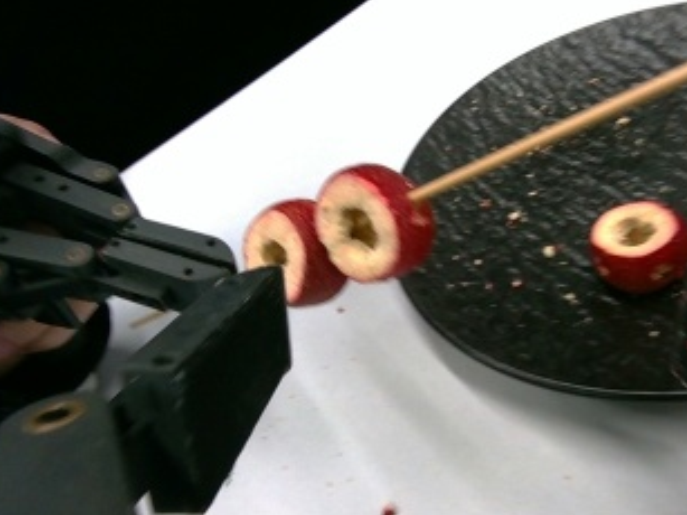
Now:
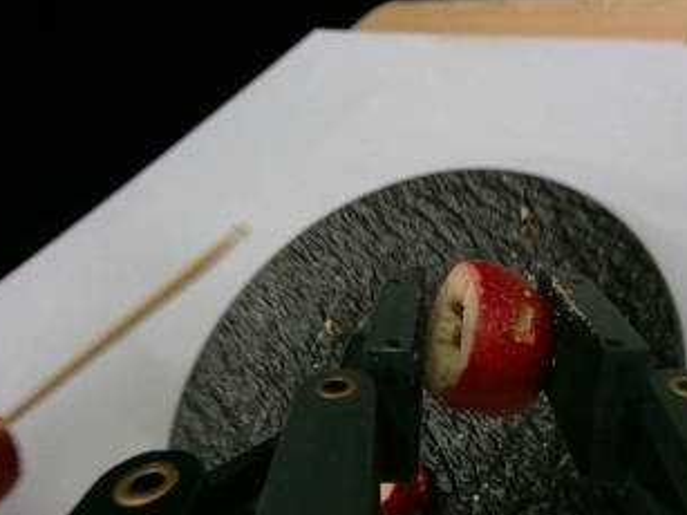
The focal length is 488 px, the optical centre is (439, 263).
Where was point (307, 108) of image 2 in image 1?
out of view
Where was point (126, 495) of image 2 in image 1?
on the gripper
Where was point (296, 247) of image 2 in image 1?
[496, 80]
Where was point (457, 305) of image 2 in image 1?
moved
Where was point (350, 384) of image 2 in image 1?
on the gripper
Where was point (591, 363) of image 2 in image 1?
on the gripper
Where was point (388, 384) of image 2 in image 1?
on the gripper
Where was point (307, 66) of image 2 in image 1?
out of view
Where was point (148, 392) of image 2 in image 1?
hidden
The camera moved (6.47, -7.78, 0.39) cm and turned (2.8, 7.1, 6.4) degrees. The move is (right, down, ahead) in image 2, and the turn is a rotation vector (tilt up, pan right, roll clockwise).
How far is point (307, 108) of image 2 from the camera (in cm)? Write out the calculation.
Match in image 1: out of view, so can't triangulate
Depth by eye ≈ 42.7 cm
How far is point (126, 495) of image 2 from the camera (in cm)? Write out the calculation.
Match in image 1: it moves with the camera, so can't triangulate
Depth by eye ≈ 5.4 cm
